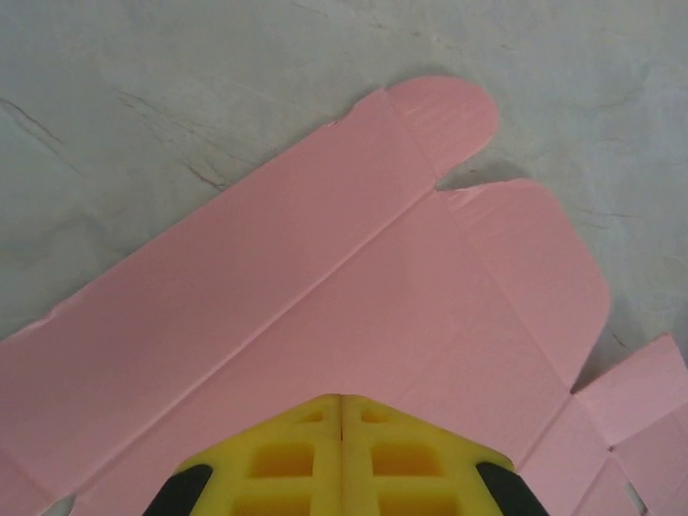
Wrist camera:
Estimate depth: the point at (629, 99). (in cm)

20.4

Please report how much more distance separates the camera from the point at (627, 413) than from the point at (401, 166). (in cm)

4.0

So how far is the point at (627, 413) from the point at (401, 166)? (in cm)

15.5

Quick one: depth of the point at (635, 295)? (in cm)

19.7

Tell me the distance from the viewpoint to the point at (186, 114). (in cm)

12.2

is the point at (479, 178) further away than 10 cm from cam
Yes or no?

yes

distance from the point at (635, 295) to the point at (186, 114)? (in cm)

20.8

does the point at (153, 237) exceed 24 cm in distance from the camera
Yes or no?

no

